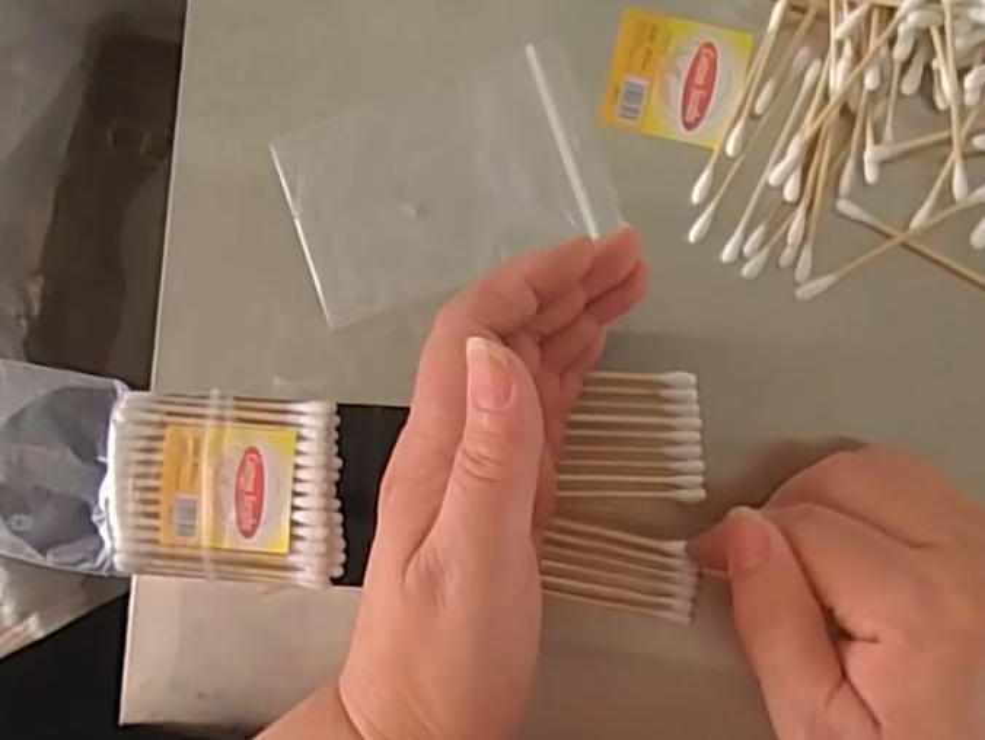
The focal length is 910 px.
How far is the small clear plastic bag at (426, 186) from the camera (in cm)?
30.3
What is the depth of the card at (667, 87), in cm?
30.0
